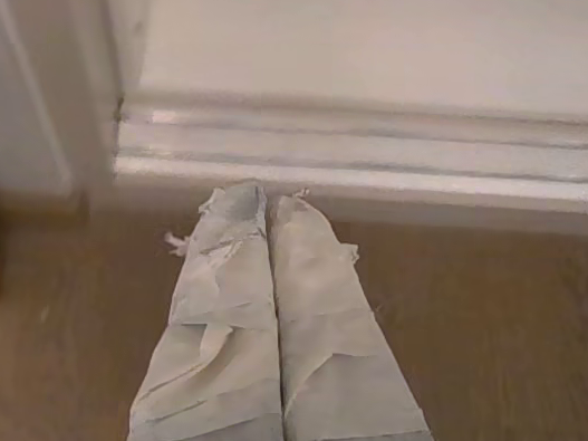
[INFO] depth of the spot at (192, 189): 74.9 centimetres
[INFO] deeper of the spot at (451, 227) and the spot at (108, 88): The spot at (451, 227)
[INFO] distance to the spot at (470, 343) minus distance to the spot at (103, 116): 11.5 centimetres
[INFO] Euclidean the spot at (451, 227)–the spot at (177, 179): 30.4 centimetres
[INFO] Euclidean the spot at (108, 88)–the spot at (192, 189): 13.4 centimetres
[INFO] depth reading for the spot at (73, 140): 64.6 centimetres
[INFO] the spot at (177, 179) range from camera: 74.5 centimetres
